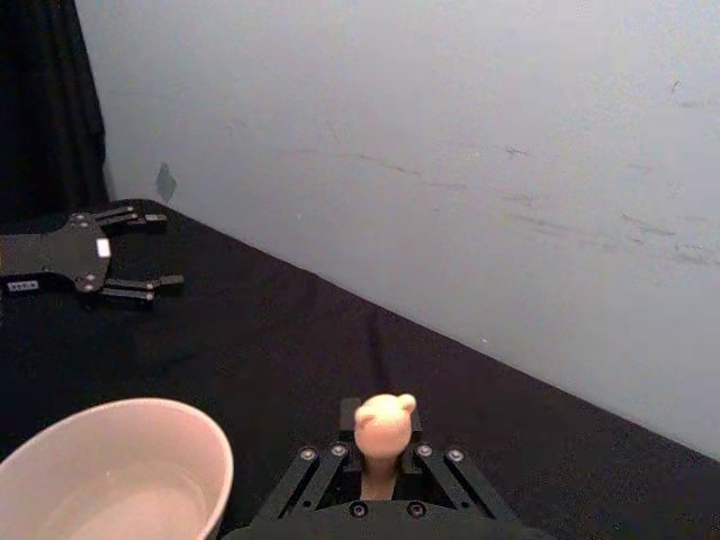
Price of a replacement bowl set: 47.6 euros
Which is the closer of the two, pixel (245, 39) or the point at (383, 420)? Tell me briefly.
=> The point at (383, 420) is nearer the lens.
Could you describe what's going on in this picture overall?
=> A black gripper in the foreground holds a pale object with a rounded, bear-like head above a surface covered in black cloth. A light-coloured bowl sits at the lower left, and another black gripper reaches in from the left. Behind them is a pale, scuffed wall, with a dark curtain in the corner.
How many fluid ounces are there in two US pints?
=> There are 32 US fluid ounces in two US pints.
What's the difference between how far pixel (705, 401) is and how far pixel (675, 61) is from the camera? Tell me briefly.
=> Approximately 62 millimetres.
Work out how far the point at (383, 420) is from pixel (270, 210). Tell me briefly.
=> Estimated: 554 millimetres.
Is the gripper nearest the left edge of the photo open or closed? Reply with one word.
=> Open
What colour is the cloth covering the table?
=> Black
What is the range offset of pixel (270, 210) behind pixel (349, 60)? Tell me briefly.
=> Around 168 millimetres deeper.
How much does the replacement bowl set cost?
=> The replacement bowl set costs 47.6 euros.
